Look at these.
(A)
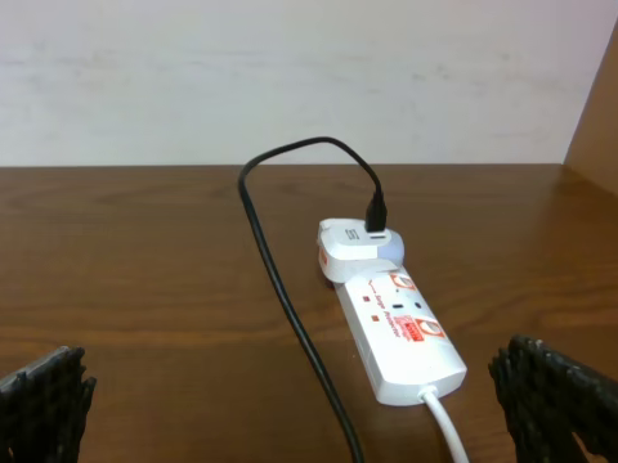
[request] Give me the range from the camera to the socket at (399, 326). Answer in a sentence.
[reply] From where the picture was taken, the socket at (399, 326) is about 31.3 cm away.
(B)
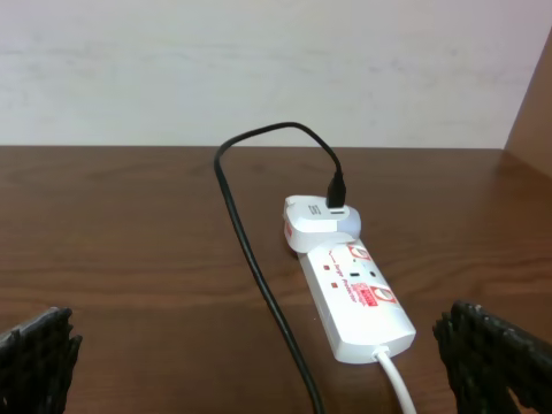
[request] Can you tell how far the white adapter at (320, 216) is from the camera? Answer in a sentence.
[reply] From the viewpoint of this photo, the white adapter at (320, 216) is 35.5 cm away.
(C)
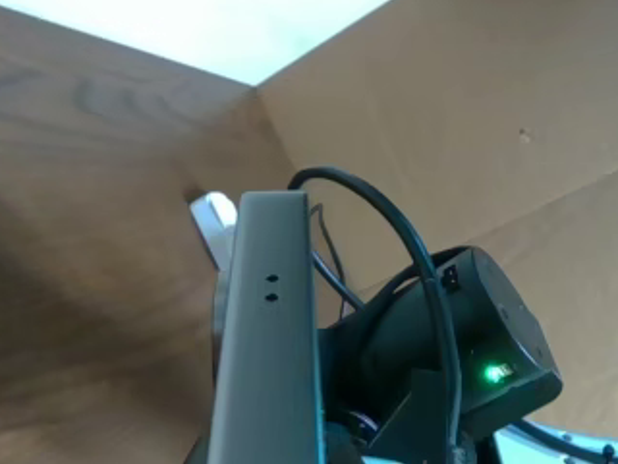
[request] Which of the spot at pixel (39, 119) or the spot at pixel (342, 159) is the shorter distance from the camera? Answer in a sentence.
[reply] Looking at the spot at pixel (39, 119) and the spot at pixel (342, 159), the camera sits closer to the spot at pixel (39, 119).
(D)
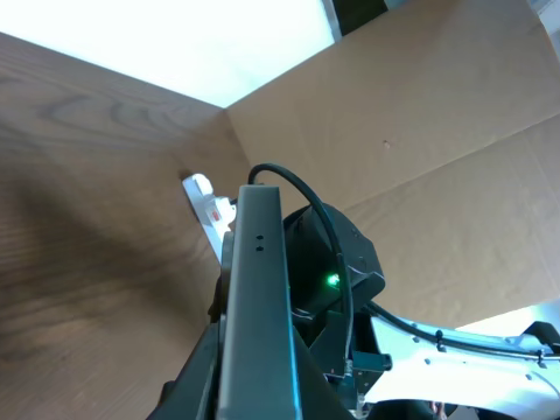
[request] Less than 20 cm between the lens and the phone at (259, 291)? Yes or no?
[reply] Yes.
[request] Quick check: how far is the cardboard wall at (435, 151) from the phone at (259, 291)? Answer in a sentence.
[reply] The vector from the cardboard wall at (435, 151) to the phone at (259, 291) has a length of 96.5 cm.
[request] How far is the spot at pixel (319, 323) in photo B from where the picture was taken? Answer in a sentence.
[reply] The distance from the camera to the spot at pixel (319, 323) in photo B is 31.4 cm.
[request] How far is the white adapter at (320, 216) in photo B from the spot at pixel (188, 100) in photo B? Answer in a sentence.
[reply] The white adapter at (320, 216) in photo B and the spot at pixel (188, 100) in photo B are 32.5 cm apart.
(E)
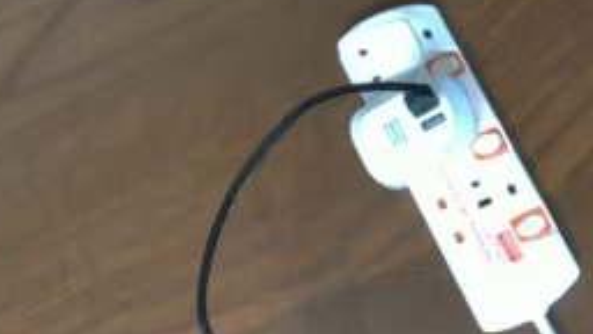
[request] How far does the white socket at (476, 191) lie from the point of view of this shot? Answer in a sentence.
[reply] The z-distance from the camera to the white socket at (476, 191) is 44.3 cm.
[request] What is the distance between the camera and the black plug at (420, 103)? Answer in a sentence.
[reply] The black plug at (420, 103) lies at roughly 42.7 cm from the camera.
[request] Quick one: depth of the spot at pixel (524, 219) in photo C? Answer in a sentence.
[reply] Measured from the camera, the spot at pixel (524, 219) in photo C is 98.7 cm away.
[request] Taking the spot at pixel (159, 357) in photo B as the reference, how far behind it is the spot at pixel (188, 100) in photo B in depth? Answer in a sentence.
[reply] Relative to the spot at pixel (159, 357) in photo B, the spot at pixel (188, 100) in photo B is further back by 29.3 cm.
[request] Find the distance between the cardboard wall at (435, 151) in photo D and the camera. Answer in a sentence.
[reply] In camera coordinates, the cardboard wall at (435, 151) in photo D has a depth of 95.5 cm.
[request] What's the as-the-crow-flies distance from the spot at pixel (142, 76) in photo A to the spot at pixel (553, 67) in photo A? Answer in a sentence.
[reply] The actual distance between the spot at pixel (142, 76) in photo A and the spot at pixel (553, 67) in photo A is close to 57.4 cm.
